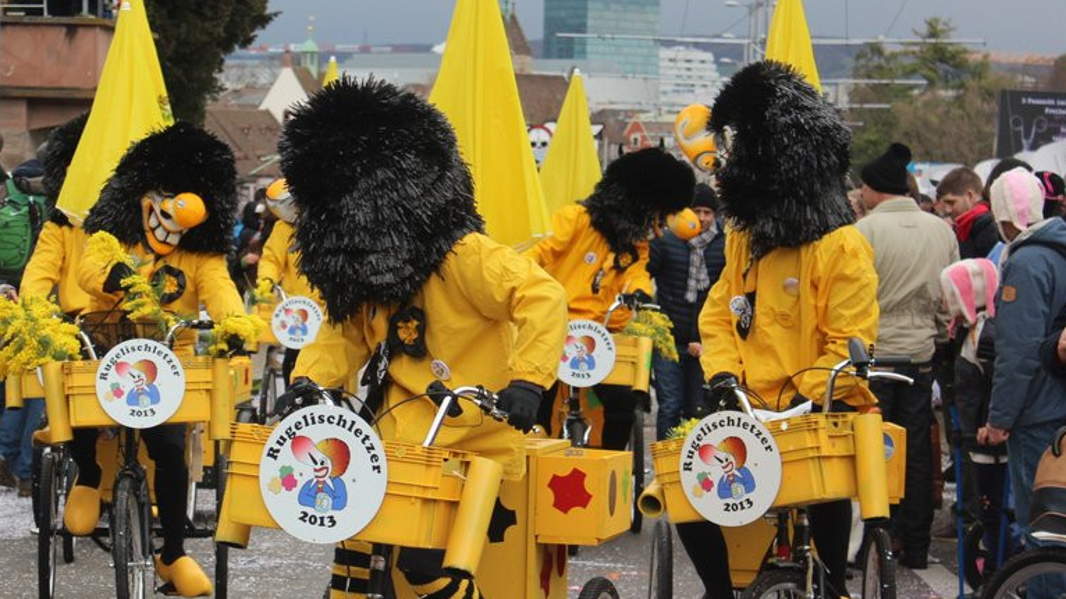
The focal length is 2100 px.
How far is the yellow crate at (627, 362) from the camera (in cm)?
1162.5
